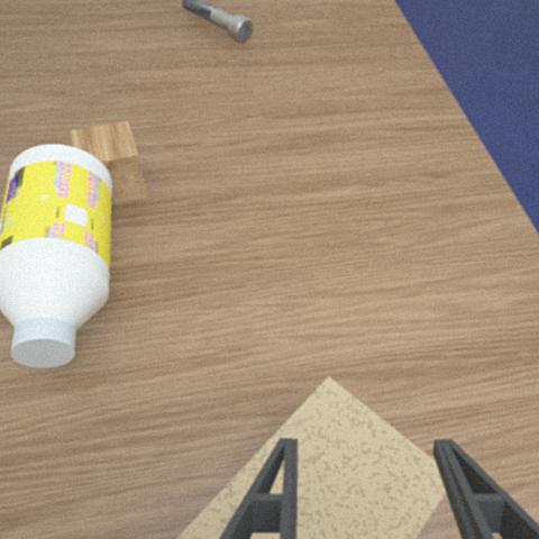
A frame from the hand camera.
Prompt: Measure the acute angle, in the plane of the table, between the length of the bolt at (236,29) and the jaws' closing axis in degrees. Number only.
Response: 39

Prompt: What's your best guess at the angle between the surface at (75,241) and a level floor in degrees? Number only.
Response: 39

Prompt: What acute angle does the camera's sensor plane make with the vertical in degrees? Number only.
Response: 52

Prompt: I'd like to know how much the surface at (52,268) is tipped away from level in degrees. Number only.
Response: 39

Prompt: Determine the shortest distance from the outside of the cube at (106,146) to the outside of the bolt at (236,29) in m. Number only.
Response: 0.19

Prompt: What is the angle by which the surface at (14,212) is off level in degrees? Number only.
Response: 28

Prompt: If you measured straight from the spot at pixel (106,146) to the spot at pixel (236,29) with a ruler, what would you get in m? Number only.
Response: 0.22

